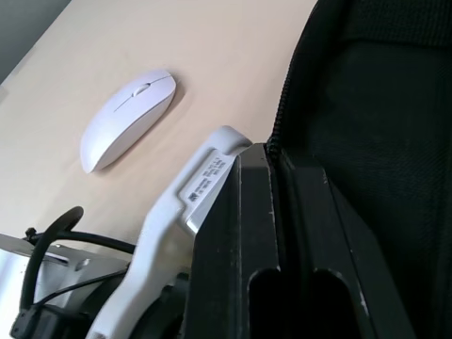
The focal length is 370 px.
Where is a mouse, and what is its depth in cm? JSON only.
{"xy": [137, 105], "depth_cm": 30.3}
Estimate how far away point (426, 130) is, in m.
0.093
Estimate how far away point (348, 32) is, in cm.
12.2
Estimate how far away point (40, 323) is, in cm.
13.6
